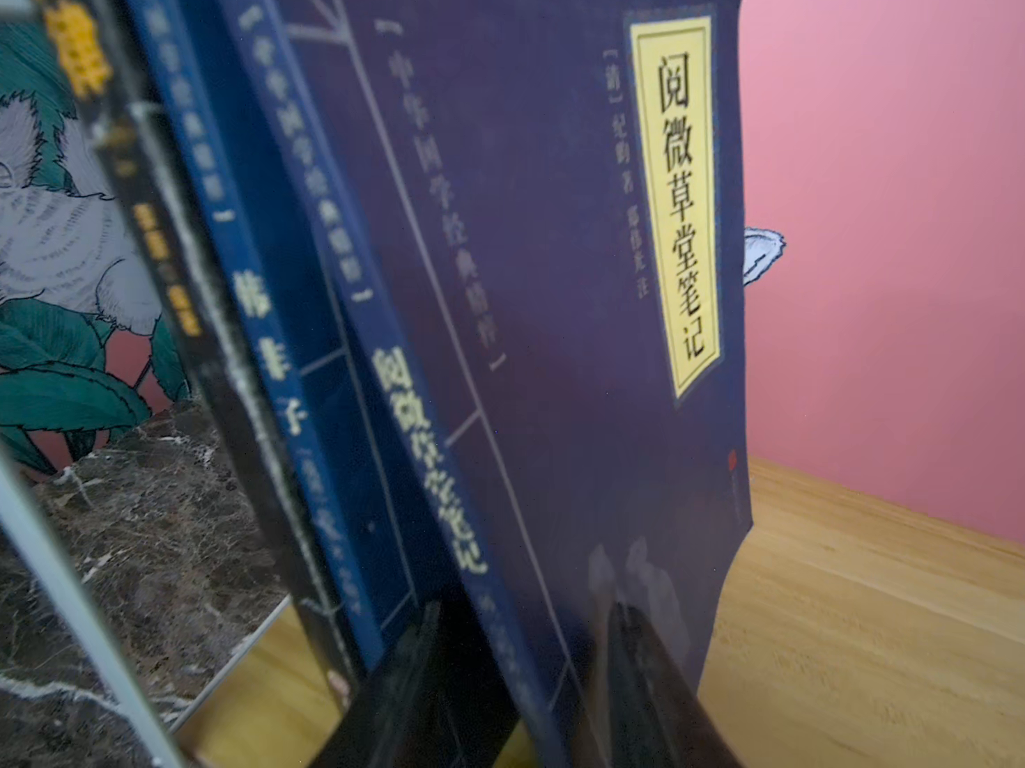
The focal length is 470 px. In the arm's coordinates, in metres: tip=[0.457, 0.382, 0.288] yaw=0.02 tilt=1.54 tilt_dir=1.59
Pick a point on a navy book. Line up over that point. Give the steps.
Navy book: at (496, 84)
Spot straight below the gripper: (515, 634)
Offset right in the picture ≈ -0.010 m
Offset up in the picture ≈ 0.030 m
Picture right, in the arm's axes = (cos(yaw), sin(yaw)) = (cos(0.02), sin(0.02)) = (1.000, 0.020)
Picture up, in the arm's axes = (-sin(yaw), cos(yaw)) = (-0.020, 1.000)
Move = offset right × picture right + offset up × picture up = -0.010 × (1.000, 0.020) + 0.030 × (-0.020, 1.000) = (-0.011, 0.030) m
Goal = tip + move = (0.457, 0.382) + (-0.011, 0.030) = (0.446, 0.412) m
Distance to move = √((-0.011)² + 0.030²) = 0.032 m
Lined up already (within 0.02 m)? 0.032 ≥ 0.02, so no
